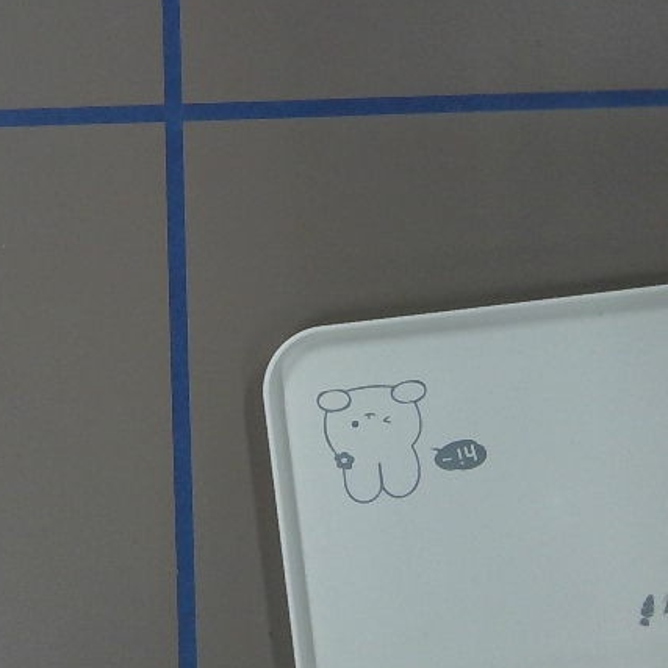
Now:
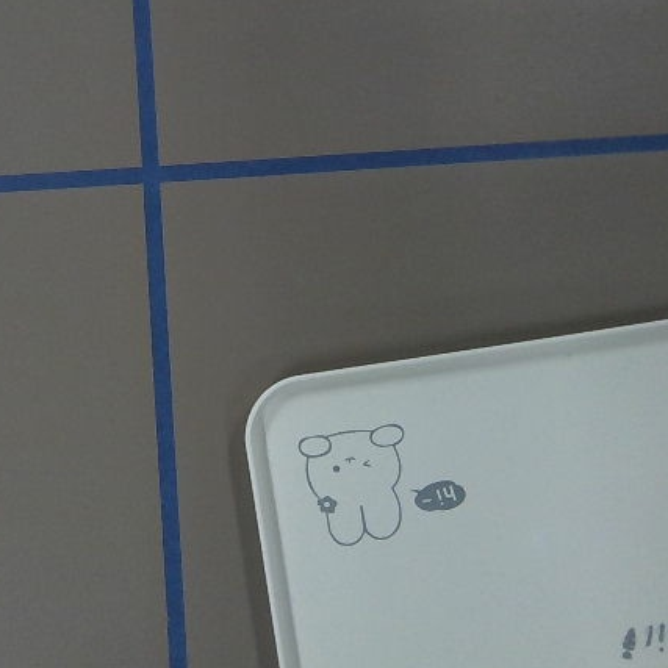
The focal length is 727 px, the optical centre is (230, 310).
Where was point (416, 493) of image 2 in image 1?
[437, 451]
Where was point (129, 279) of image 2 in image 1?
[147, 221]
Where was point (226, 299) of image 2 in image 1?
[247, 246]
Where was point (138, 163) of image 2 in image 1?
[160, 100]
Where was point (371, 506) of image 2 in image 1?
[389, 463]
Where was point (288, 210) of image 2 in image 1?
[315, 155]
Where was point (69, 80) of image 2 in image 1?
[90, 11]
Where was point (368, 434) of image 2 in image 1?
[389, 389]
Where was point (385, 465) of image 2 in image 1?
[405, 422]
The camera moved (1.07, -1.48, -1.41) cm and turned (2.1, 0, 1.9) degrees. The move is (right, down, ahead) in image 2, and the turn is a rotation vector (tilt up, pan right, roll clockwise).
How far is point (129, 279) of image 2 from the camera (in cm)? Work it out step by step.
Match in image 1: (147, 221)
Lens distortion: small
Corrected for the turn = (147, 221) rotated by (-2.1, 0, -1.9) degrees = (145, 251)
Parallax in y = 251 − 279 = -28 px
Pixels from centre = 251 − 310 = -59 px
Depth = (focal length × move down − pixels from centre × move ahead) ÷ parallax = (727 × (-1.48) − (-59) × (-1.41)) ÷ (-28) = (-1075.96 − 83.19) ÷ (-28) = -1159.15 ÷ (-28) = 41.4 cm
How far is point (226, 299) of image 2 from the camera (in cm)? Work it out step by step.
Match in image 1: (247, 246)
Lens distortion: small
Corrected for the turn = (247, 246) rotated by (-2.1, 0, -1.9) degrees = (245, 272)
Parallax in y = 272 − 299 = -27 px
Pixels from centre = 272 − 310 = -38 px
Depth = (focal length × move down − pixels from centre × move ahead) ÷ parallax = (727 × (-1.48) − (-38) × (-1.41)) ÷ (-27) = (-1075.96 − 53.58) ÷ (-27) = -1129.54 ÷ (-27) = 41.8 cm
